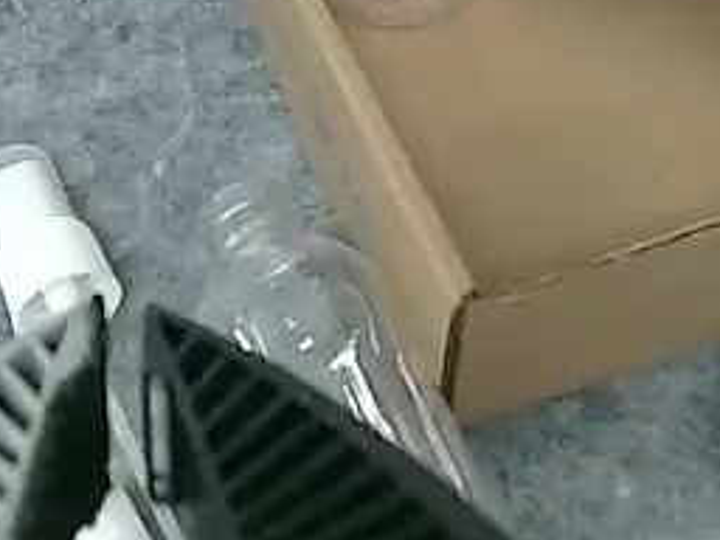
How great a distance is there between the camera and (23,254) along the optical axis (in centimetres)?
31.2

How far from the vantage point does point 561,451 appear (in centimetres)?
30.1

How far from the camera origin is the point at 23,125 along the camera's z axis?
35.6 cm

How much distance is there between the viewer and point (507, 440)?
0.30 metres

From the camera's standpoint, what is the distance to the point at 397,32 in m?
0.38

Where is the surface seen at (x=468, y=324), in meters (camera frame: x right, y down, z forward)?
(0.022, 0.011, 0.262)

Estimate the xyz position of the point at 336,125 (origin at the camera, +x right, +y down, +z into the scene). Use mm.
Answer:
(-5, -34, 299)

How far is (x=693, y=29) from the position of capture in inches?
14.88

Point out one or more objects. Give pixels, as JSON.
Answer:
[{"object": "uncapped bottle", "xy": [319, 313]}]

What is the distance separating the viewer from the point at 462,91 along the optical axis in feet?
1.20

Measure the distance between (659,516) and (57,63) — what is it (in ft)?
0.68

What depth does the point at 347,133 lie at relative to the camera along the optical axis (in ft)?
0.96

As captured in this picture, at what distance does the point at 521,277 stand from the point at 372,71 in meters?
0.08

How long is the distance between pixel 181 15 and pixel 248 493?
296 mm
